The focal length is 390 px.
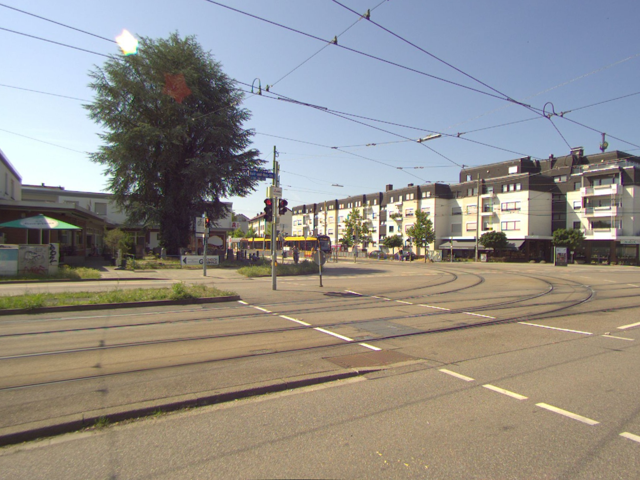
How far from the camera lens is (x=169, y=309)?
29.3 ft

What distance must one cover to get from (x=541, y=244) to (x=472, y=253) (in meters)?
11.5

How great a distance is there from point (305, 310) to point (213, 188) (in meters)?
28.2

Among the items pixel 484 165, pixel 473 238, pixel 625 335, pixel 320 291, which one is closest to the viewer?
pixel 625 335

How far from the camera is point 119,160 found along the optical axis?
29.3m

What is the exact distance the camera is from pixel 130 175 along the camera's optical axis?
35.4 m

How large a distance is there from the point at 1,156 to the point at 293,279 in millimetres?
21813

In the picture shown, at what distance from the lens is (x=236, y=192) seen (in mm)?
38029

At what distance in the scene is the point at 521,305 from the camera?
11.3 m

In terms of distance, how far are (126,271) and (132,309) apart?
12.7 m

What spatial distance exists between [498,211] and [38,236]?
59.2 m

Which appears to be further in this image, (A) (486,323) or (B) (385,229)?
(B) (385,229)

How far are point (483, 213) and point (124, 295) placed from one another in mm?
62531

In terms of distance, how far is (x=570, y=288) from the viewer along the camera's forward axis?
16.1 m

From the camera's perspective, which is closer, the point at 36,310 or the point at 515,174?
the point at 36,310

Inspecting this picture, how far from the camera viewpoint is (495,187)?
62417mm

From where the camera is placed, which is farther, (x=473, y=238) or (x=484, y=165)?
(x=484, y=165)

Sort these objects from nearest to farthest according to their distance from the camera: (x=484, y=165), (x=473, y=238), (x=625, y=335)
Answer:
(x=625, y=335)
(x=473, y=238)
(x=484, y=165)

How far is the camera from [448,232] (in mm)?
69568

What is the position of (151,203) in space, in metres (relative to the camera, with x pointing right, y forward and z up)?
(-15.39, 35.29, 3.22)

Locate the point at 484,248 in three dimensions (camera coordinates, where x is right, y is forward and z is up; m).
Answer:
(27.08, 66.43, -1.33)

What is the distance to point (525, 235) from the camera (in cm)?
5844

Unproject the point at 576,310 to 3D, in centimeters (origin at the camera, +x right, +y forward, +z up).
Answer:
(656, 1044, -173)
